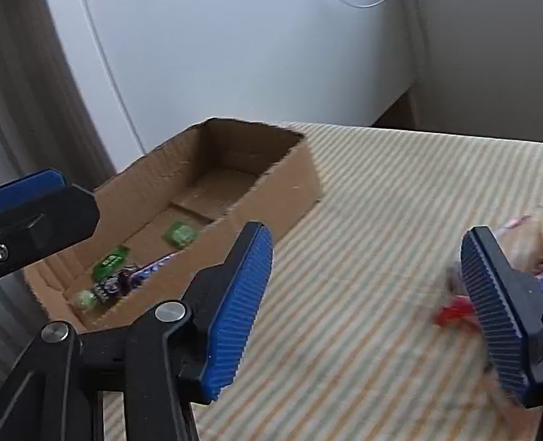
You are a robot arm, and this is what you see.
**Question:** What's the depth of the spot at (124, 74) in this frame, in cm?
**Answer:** approx. 38.7 centimetres

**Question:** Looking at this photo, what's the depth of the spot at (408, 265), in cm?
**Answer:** approx. 27.8 centimetres

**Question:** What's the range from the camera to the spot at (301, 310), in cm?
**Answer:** approx. 28.1 centimetres

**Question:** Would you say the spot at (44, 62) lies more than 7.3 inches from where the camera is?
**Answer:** yes

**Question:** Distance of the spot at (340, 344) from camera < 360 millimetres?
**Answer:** yes

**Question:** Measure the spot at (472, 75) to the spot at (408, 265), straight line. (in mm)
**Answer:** approx. 616 millimetres

